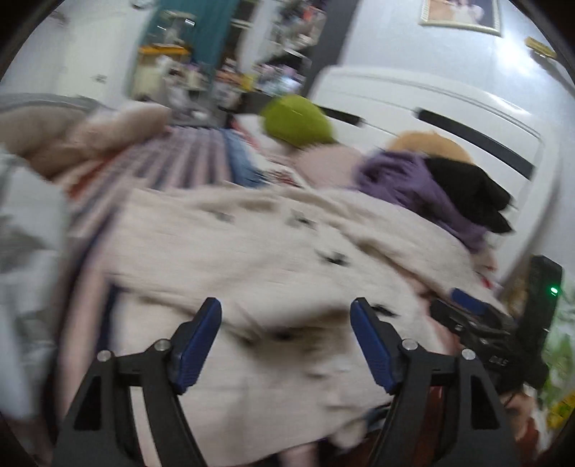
> the depth at pixel x=139, y=274, in centimeters?
20.9 centimeters
> At which pixel can you see the white headboard, and how far away, in centimeters? Answer 'skip' if you can't see it.
x=431, y=108, 61.9 centimeters
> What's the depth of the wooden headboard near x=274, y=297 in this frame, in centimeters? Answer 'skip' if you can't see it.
skip
> how far away is pixel x=166, y=356 from the camera in this shot
Give it in centimeters.
6.6 centimeters
